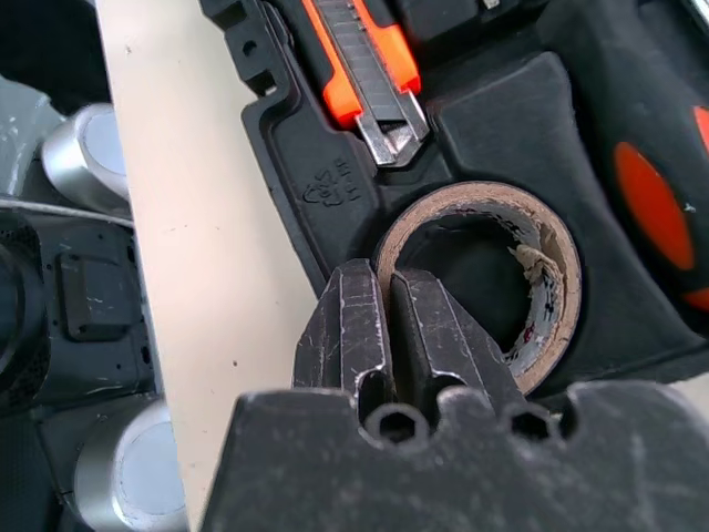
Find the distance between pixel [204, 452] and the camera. 13.6 centimetres.
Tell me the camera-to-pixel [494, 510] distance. 3.9 centimetres.
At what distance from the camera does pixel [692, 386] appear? 10.7 centimetres.
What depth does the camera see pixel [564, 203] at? 10.2 centimetres.
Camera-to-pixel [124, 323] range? 27.6 centimetres.
